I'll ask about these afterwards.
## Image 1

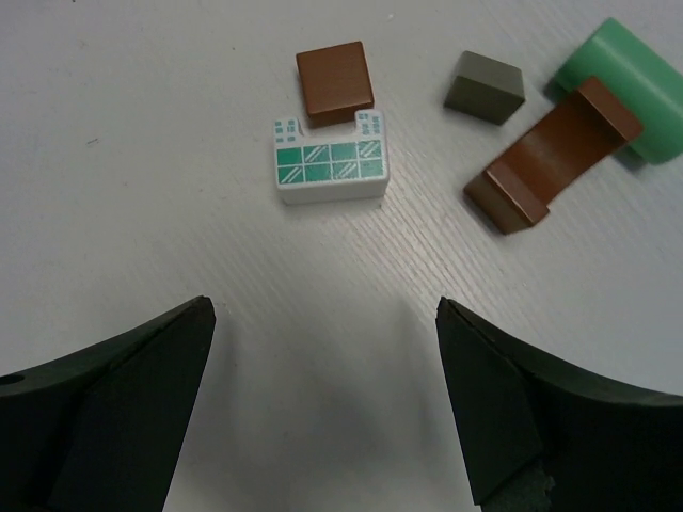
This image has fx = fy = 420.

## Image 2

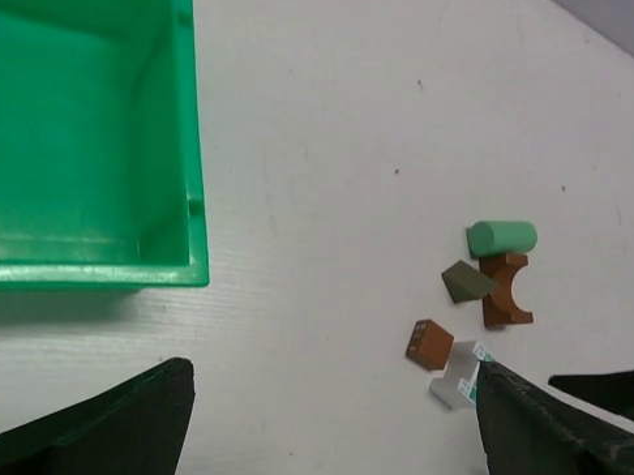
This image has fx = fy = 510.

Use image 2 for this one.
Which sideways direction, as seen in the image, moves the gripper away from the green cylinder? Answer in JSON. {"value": "left"}
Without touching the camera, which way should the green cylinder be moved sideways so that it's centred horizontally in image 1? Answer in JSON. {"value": "left"}
